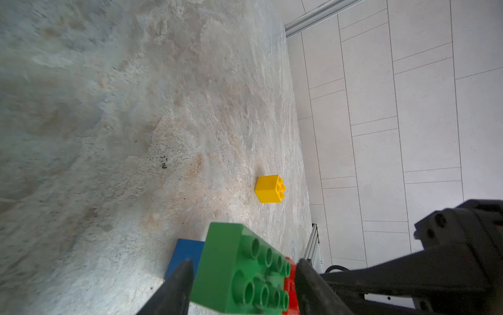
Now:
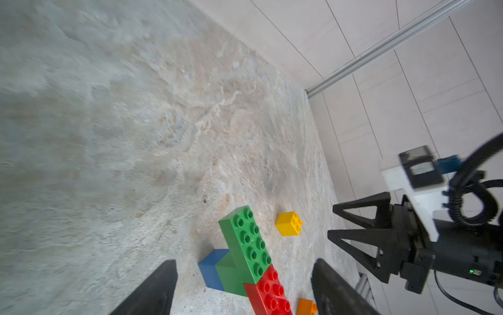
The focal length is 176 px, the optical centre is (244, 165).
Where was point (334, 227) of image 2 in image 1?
[300, 186]
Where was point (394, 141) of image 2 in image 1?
[363, 102]
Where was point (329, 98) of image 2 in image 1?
[308, 42]
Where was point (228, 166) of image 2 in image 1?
[199, 110]
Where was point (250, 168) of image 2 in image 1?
[228, 117]
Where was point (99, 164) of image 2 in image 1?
out of view
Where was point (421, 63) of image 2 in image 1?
[407, 15]
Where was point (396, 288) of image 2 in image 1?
[338, 233]
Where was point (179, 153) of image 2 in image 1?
[104, 71]
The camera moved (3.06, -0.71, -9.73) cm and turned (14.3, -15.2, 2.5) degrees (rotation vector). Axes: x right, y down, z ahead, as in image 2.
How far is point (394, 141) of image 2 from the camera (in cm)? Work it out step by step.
Same point in image 1: (363, 102)
Lens distortion: small
With the camera's turn undone = (363, 102) rotated by (-14.3, 15.2, -2.5) degrees = (433, 132)
Parallax in x = 433 - 394 = 39 px
Pixels from centre = 433 - 244 = 189 px
Depth = (focal length · move right - pixels from centre · move ahead) / parallax = (176 · 3.06 - 189 · (-9.73)) / 39 = (538.56 - (-1838.97)) / 39 = 2377.53 / 39 = 61.0 cm
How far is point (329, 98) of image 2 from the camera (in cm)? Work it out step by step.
Same point in image 1: (308, 42)
Lens distortion: small, but non-square pixels can throw off triangulation
Depth ≈ 74.4 cm
